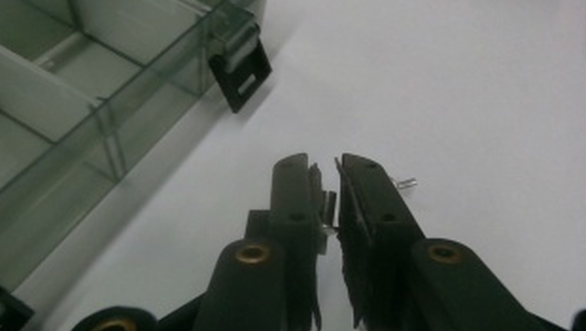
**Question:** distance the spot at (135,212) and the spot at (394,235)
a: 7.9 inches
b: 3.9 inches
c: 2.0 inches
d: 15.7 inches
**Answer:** b

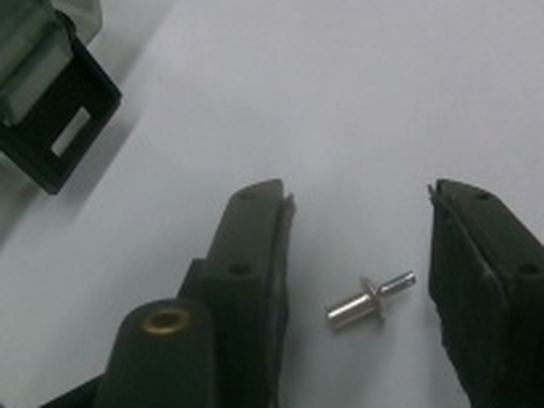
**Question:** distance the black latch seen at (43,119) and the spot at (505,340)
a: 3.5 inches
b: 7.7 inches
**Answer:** a

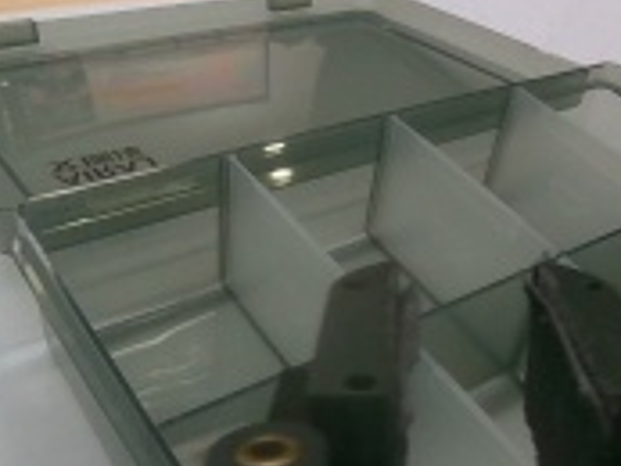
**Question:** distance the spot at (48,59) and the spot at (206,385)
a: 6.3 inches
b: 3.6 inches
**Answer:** a

